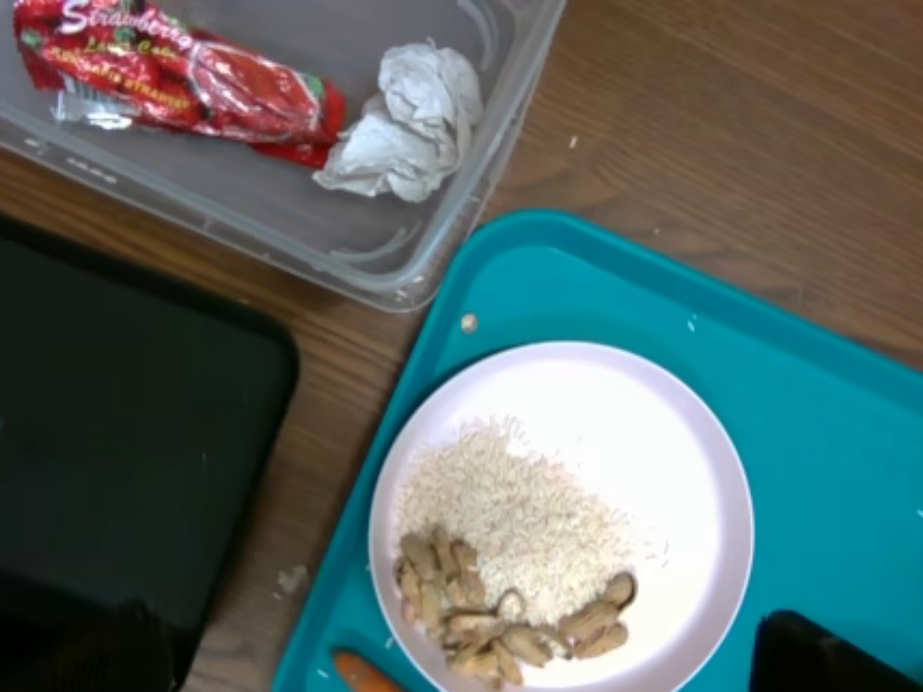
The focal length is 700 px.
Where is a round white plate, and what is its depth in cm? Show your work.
Position in the image: (602, 408)
Edge pixels: (369, 536), (751, 536)
Span in the image = 751 − 369 = 382 px
Physical span ≈ 18.6 cm
Depth = focal length × physical span ÷ span in the image = 700 × 18.6 ÷ 382 = 34.1 cm
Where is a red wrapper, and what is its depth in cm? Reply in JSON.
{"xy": [143, 72], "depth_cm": 30.5}
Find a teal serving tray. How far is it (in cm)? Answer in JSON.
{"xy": [861, 440], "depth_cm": 36.7}
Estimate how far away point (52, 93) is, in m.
0.33
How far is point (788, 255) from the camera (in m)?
0.37
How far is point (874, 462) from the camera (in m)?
0.37
